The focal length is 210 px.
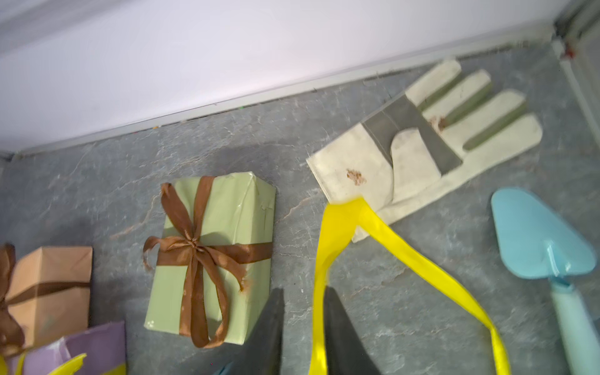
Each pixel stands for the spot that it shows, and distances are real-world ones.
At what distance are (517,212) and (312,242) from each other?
23.0 cm

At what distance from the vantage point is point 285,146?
0.333 meters

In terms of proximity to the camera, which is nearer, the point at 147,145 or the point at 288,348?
the point at 288,348

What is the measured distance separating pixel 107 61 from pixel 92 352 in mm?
387

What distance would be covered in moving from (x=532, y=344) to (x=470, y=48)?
0.338 metres

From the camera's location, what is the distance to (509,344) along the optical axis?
211mm

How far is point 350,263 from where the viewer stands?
266 mm

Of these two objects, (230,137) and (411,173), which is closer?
(411,173)

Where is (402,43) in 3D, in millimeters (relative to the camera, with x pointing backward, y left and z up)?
(-314, -151, 194)

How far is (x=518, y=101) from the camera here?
25.2cm

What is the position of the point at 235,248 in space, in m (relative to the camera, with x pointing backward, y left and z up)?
(-0.236, 0.074, -0.070)

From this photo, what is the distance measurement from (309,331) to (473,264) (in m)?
0.204

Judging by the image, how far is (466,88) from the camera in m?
0.275

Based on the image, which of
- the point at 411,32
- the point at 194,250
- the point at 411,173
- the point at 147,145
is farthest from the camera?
the point at 147,145

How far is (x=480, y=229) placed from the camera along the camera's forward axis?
24.1 cm

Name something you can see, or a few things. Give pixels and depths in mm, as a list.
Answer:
- long loose yellow ribbon [405, 253]: 251 mm
- cream work glove [405, 155]: 273 mm

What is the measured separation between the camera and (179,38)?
0.296m

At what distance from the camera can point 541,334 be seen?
20.7 cm
